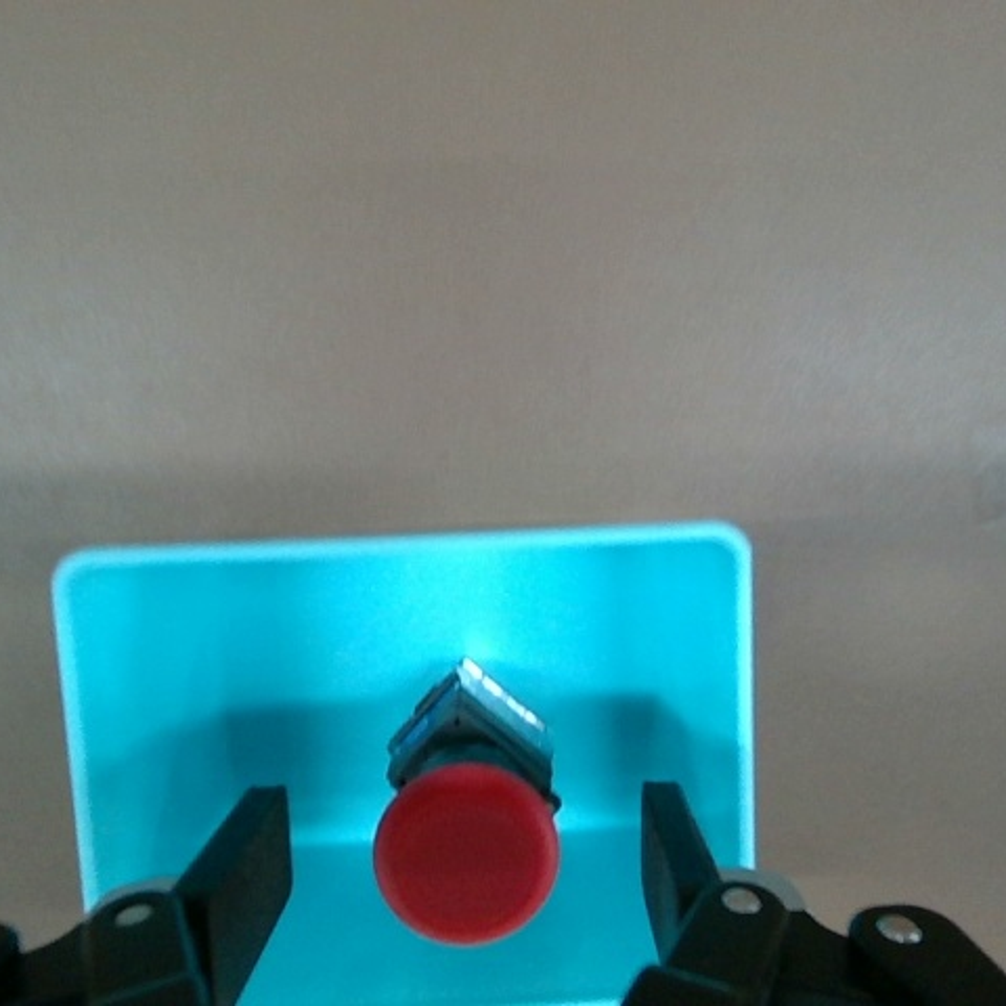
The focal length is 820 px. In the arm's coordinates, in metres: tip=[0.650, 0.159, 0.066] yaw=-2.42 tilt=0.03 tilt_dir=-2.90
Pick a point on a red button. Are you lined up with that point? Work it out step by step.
Red button: at (464, 847)
Where the gripper would land: (466, 819)
Gap right in the picture ≈ -0.001 m
Gap up in the picture ≈ -0.004 m
Picture right, in the arm's axes = (cos(yaw), sin(yaw)) = (cos(-2.42), sin(-2.42)) = (-0.751, -0.661)
Picture up, in the arm's axes = (-sin(yaw), cos(yaw)) = (0.661, -0.751)
Move = gap right × picture right + gap up × picture up = -0.001 × (-0.751, -0.661) + (-0.004) × (0.661, -0.751) = (-0.002, 0.004) m
New position = tip + move = (0.650, 0.159) + (-0.002, 0.004) = (0.648, 0.163) m
Distance to move = √((-0.002)² + 0.004²) = 0.004 m
Lined up (within 0.02 m)? 0.004 < 0.02, so yes
